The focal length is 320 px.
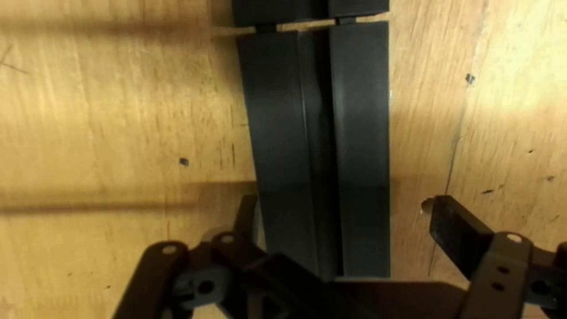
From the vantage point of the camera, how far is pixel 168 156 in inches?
6.19

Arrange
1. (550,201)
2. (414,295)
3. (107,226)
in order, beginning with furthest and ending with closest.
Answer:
(550,201) > (107,226) > (414,295)

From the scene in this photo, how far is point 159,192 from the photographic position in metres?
0.16

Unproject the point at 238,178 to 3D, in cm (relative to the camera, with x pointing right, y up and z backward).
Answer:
(-2.4, -0.9, -16.4)

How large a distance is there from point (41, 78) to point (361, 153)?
145mm

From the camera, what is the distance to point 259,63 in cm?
13.7

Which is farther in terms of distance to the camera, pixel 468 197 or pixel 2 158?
pixel 468 197

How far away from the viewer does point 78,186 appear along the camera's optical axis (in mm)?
157

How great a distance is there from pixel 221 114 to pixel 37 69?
7.9 centimetres

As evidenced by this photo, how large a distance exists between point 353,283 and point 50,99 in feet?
0.48

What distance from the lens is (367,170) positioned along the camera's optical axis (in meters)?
0.16

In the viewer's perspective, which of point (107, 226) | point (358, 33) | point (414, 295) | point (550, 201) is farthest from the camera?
point (550, 201)

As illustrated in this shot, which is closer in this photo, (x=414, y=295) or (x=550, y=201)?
(x=414, y=295)

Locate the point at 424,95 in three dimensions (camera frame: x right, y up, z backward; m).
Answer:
(0.069, 0.033, -0.160)

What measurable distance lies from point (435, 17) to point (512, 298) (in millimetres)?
122

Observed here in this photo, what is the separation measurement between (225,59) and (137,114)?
0.158ft

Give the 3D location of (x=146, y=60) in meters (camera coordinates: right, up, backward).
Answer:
(-0.061, 0.045, -0.143)

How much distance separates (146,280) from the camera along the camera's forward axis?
0.09 meters

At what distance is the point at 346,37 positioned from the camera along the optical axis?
0.14m

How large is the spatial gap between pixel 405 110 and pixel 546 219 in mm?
114

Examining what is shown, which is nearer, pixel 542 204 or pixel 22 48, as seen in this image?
pixel 22 48

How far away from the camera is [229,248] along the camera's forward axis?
0.11 metres

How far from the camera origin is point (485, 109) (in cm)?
16.6
